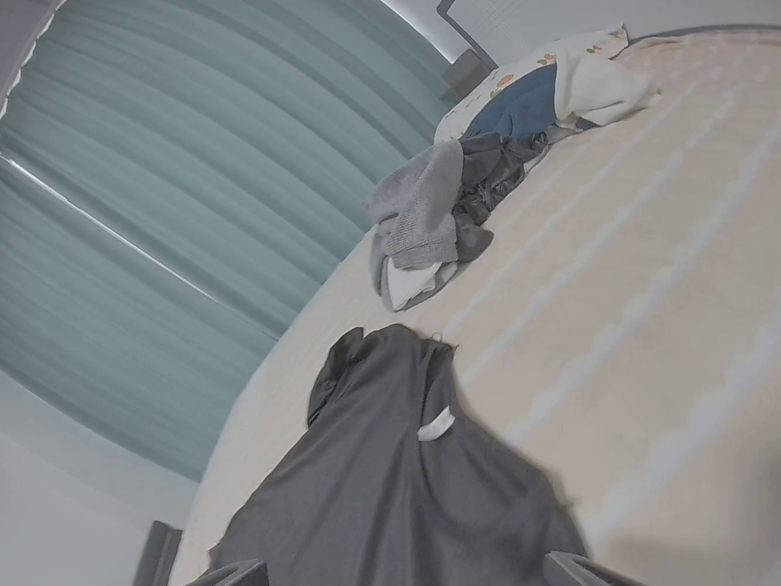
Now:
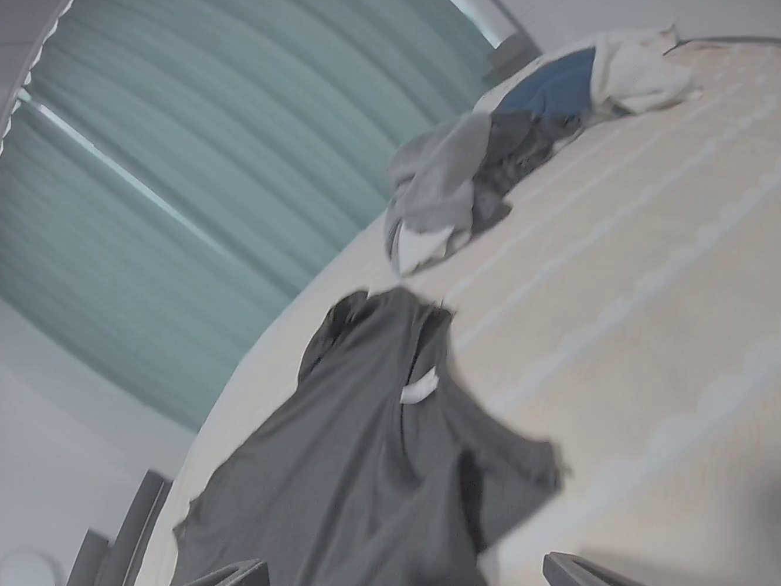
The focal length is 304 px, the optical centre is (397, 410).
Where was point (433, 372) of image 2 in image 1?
[447, 410]
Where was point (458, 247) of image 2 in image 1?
[446, 280]
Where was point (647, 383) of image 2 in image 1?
[644, 406]
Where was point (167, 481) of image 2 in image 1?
[174, 531]
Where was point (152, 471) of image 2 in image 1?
[158, 522]
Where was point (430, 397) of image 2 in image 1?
[447, 433]
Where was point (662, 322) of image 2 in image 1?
[651, 346]
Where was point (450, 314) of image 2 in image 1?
[451, 349]
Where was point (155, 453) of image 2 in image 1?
[158, 503]
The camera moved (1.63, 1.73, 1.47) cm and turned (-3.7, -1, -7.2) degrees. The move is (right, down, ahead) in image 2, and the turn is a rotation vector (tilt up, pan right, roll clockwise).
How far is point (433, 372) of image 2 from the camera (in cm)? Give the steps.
Same point in image 1: (447, 410)
Lens distortion: small
Corrected for the turn = (447, 410) rotated by (3.7, 1, 7.2) degrees = (453, 397)
Parallax in y = 397 - 372 = 25 px
Pixels from centre = 397 - 410 = -13 px
Depth = (focal length × move down - pixels from centre × move ahead) / parallax = (304 × 1.73 - (-13) × 1.47) / 25 = (525.92 - (-19.11)) / 25 = 545.03 / 25 = 21.8 cm
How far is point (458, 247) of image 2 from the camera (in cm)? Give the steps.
Same point in image 1: (446, 280)
Lens distortion: too large to triangulate
Depth by eye ≈ 33.0 cm
